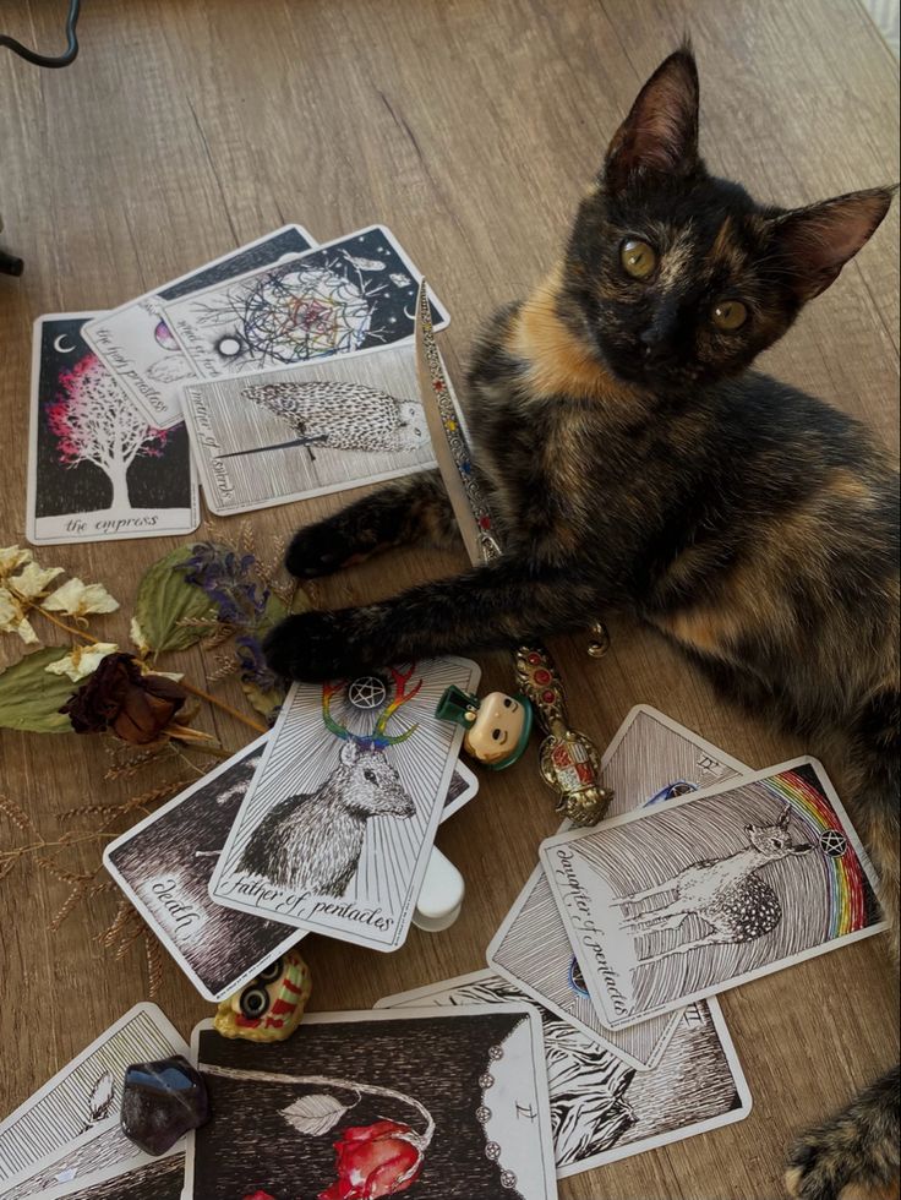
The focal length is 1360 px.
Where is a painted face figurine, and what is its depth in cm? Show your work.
Pixel: (267, 1002)
Edge pixels: (223, 1036), (309, 967)
Apparent size = sqrt((309 - 223)**2 + (1036 - 967)**2) = 110 px
Physical size ~ 3.8 cm
Distance from the camera = focal length * physical size / apparent size = 1360 * 3.8 / 110 = 47.0 cm
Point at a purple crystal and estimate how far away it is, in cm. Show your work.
Pixel: (162, 1102)
Edge pixels: (136, 1145), (187, 1061)
Apparent size = sqrt((187 - 136)**2 + (1145 - 1061)**2) = 98 px
Physical size ~ 3.3 cm
Distance from the camera = focal length * physical size / apparent size = 1360 * 3.3 / 98 = 45.8 cm
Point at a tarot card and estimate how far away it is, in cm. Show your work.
Pixel: (611, 1085)
Edge pixels: (376, 1004), (747, 1114)
Apparent size = sqrt((747 - 376)**2 + (1114 - 1004)**2) = 387 px
Physical size ~ 13.7 cm
Distance from the camera = focal length * physical size / apparent size = 1360 * 13.7 / 387 = 48.1 cm
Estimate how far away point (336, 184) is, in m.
0.63
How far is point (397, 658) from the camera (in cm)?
51.6
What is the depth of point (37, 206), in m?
0.60
